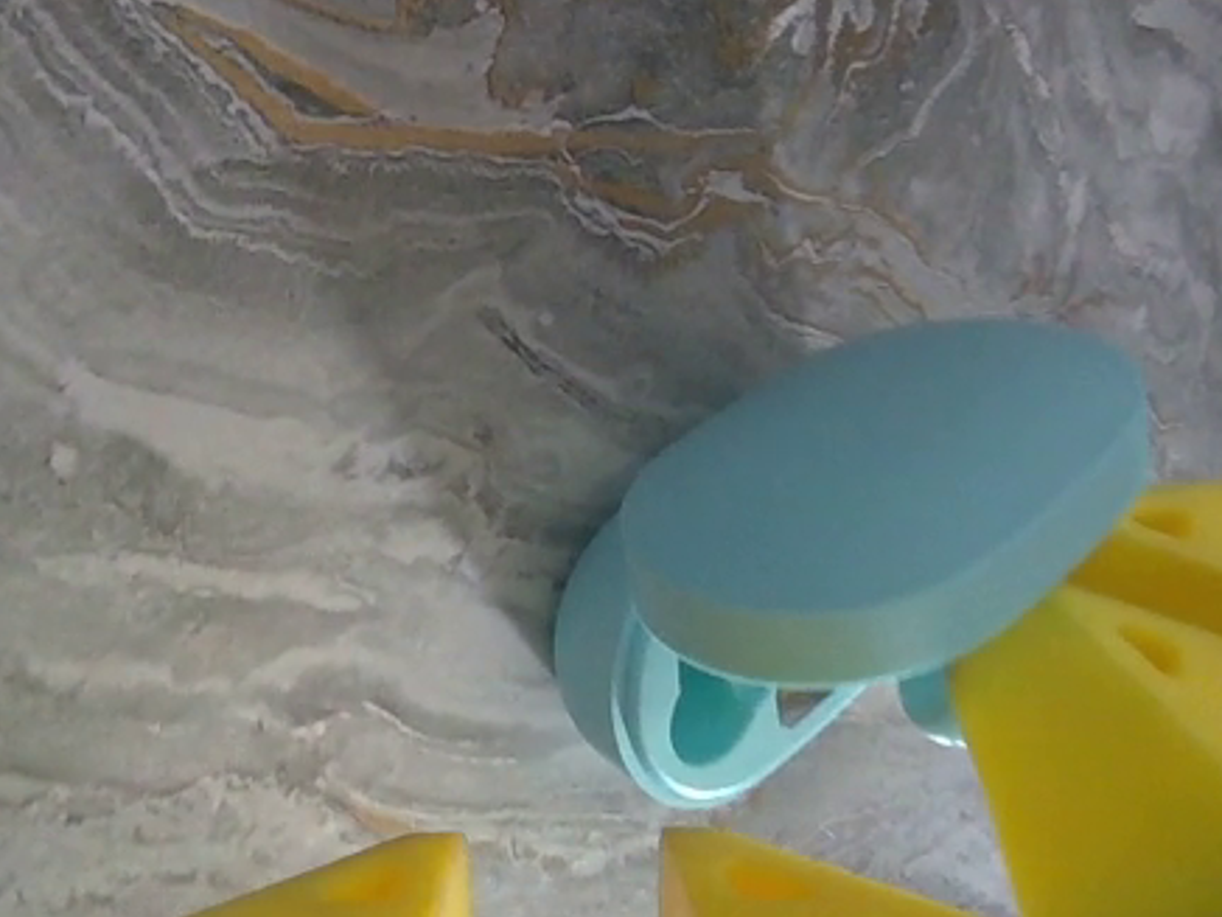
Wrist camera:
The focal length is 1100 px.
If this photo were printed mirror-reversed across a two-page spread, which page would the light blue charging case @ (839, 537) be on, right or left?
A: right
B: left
B
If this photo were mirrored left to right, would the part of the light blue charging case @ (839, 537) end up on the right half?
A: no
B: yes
A
